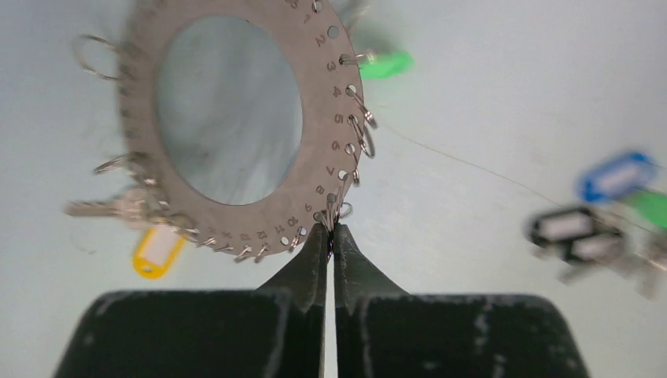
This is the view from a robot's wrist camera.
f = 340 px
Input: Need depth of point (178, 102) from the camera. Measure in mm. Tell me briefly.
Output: Point (178, 102) sits about 184 millimeters away.
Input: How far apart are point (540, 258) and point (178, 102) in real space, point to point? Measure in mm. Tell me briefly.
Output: I'd say 259 millimeters.
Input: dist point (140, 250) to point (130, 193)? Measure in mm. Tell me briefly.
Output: 37 millimeters
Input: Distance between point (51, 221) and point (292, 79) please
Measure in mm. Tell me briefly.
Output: 163 millimeters or so.
